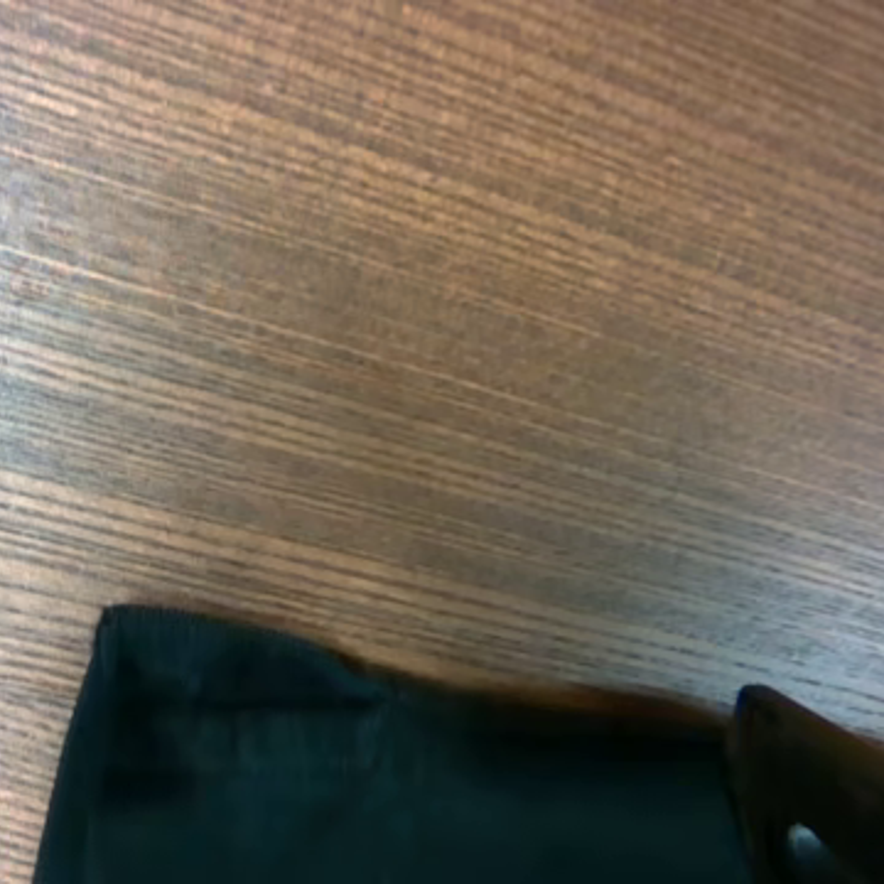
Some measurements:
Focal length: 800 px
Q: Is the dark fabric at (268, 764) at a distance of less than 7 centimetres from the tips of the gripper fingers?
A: yes
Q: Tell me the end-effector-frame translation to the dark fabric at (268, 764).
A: left: 1.6 centimetres / down: 3.8 centimetres / forward: 2.8 centimetres
